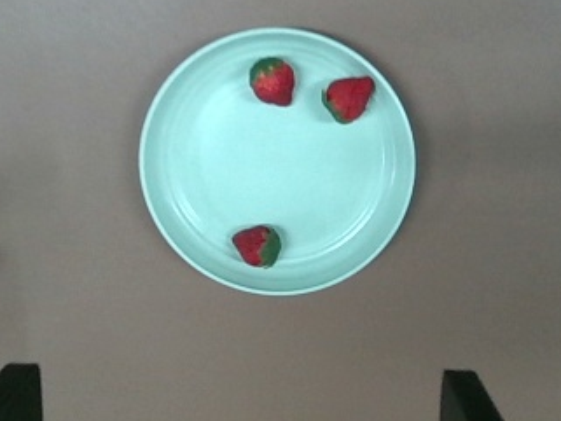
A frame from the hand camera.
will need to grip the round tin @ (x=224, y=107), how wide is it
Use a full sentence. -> This photo doesn't show any round tin.
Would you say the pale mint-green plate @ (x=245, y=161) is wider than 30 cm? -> No.
